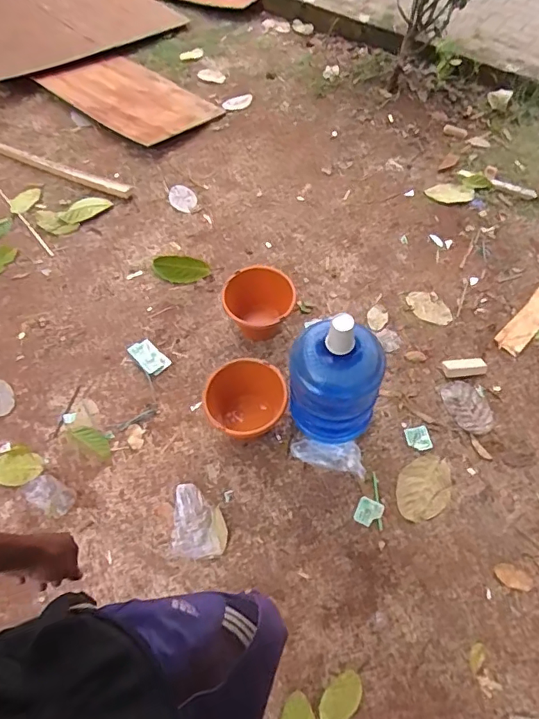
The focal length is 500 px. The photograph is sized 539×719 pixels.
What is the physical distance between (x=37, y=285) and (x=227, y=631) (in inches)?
61.35

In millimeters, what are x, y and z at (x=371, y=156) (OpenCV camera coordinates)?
(447, -888, 2132)

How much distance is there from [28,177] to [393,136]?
160.2cm

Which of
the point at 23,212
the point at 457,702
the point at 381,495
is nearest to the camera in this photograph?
the point at 457,702

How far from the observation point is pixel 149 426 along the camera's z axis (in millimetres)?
1603

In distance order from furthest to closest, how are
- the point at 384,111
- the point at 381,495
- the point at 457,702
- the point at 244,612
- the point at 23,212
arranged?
the point at 384,111 > the point at 23,212 > the point at 381,495 > the point at 457,702 > the point at 244,612

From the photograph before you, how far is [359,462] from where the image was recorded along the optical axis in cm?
149.3

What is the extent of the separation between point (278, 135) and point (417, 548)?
1784 millimetres

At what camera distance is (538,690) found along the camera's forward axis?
120.6cm

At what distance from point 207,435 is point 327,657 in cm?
67.5

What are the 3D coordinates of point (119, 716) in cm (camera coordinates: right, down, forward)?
(-14.1, 33.7, 49.8)

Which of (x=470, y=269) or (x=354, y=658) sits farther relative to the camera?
(x=470, y=269)

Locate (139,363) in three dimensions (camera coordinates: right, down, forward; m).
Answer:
(-0.436, 0.012, 1.706)

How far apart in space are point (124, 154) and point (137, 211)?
33.7 cm

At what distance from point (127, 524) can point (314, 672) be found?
24.77 inches

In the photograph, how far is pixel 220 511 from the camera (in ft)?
4.82

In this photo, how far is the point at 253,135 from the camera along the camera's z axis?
2244 millimetres

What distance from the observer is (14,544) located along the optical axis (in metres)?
0.64

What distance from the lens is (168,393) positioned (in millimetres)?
1647

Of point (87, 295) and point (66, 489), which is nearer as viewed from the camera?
point (66, 489)

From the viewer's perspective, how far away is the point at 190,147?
7.011 ft

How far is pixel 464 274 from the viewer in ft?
5.97

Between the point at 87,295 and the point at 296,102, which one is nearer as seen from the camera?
the point at 87,295
